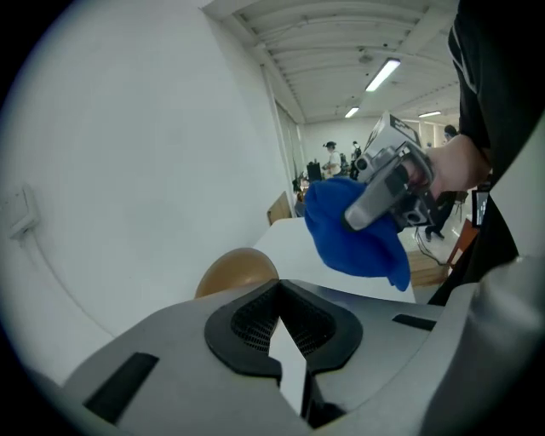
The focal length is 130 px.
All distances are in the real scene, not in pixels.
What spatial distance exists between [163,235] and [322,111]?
5.201m

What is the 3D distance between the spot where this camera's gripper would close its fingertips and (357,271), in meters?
0.084

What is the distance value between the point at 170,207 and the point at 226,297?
0.435m

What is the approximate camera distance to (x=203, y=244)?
480mm

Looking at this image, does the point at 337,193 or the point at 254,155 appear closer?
the point at 337,193

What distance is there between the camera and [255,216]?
89.1 cm

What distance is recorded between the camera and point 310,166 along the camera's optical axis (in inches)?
141.46

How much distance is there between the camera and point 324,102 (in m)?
2.859

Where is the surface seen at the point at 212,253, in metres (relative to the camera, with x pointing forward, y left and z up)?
(0.516, 0.273, -0.156)

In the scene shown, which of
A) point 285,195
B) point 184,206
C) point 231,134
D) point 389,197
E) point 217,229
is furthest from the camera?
point 285,195

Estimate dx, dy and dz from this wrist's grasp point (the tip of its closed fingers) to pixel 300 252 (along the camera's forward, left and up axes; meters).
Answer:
(0.399, -0.092, -0.089)

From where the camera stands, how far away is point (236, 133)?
0.697 m

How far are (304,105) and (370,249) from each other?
4507 millimetres

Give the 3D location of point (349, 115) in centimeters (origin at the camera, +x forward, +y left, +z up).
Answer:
(333.2, -250.9, 346.7)

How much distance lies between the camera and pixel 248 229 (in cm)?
79.0

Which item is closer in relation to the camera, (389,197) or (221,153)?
(389,197)

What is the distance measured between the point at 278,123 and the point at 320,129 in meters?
3.972

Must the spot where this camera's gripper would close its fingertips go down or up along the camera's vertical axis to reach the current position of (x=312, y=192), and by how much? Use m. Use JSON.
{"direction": "up", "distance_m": 0.081}

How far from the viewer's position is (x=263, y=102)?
1.119 m

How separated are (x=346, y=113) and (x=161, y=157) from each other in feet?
18.234

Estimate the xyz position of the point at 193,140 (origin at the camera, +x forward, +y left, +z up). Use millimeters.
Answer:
(430, 334, 314)

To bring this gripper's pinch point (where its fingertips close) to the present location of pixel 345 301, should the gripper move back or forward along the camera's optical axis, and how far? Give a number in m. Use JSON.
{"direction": "back", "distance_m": 0.046}

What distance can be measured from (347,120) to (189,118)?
5.714 m

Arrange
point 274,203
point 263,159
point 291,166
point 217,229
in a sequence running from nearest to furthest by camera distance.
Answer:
point 217,229 < point 263,159 < point 274,203 < point 291,166

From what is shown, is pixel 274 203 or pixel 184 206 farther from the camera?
pixel 274 203

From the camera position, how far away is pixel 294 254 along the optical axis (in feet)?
1.669

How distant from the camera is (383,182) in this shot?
101 mm
